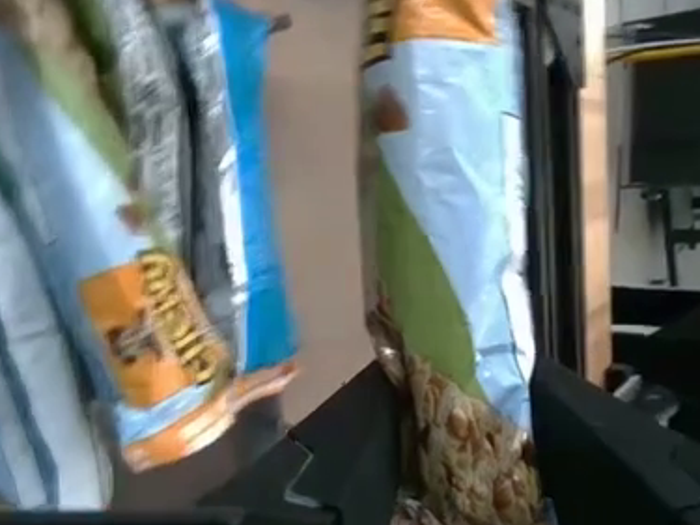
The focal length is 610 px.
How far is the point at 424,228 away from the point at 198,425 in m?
0.09

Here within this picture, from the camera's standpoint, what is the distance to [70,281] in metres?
0.13

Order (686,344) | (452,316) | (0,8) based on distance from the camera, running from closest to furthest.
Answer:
(452,316) < (0,8) < (686,344)

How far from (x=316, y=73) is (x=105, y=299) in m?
0.14

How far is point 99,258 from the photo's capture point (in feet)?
0.45

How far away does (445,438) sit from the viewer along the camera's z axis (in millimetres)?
87

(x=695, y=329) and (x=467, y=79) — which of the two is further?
(x=695, y=329)

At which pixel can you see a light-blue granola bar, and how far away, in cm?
(443, 217), 8.7 cm

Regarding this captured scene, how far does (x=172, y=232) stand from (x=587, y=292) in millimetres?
343

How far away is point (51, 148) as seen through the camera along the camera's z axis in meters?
0.13

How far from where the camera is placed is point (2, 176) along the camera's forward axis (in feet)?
0.43

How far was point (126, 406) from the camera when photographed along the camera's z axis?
5.28 inches

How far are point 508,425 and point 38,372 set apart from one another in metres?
0.10

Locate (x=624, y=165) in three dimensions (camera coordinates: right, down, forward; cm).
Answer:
(137.5, -48.7, 291.7)

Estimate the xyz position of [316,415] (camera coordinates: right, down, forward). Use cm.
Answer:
(-0.4, 2.0, 8.0)

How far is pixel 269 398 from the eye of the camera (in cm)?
23.1

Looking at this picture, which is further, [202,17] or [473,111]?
[202,17]

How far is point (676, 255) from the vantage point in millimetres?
3403
